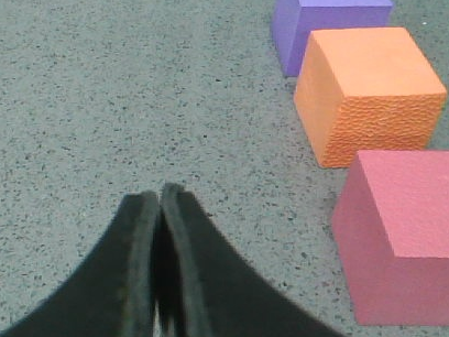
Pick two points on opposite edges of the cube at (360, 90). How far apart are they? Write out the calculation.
Real size ≈ 8.7 cm
Endpoints: (296, 106), (435, 73)
Size in pixels = sqrt((435 - 296)^2 + (106 - 73)^2) = 143 px
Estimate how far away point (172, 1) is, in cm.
47.1
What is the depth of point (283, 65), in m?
0.400
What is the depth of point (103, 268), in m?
0.085
